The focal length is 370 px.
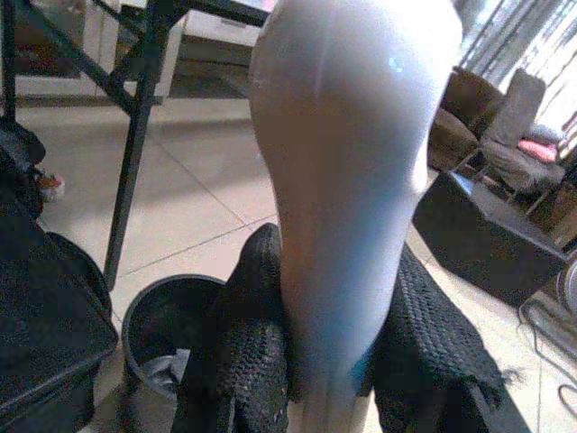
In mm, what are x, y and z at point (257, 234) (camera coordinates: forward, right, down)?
(80, -7, 4)

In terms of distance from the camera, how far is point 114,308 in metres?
0.779

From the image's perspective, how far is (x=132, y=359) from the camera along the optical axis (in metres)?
0.542

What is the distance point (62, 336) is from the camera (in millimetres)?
511

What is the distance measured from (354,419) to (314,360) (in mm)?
20

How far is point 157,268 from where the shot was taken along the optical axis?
2.998 ft

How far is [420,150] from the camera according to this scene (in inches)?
2.24

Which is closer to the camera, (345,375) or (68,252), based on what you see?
(345,375)

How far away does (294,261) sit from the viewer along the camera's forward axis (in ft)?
0.189

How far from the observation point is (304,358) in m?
0.064

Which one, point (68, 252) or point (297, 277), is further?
point (68, 252)

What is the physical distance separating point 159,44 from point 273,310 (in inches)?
23.85

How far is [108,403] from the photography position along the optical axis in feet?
2.114

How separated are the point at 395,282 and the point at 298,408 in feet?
0.103

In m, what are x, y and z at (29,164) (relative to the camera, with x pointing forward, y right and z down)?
(0.856, -0.613, -0.127)

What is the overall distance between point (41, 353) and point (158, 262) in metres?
0.454

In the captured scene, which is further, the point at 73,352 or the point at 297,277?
the point at 73,352
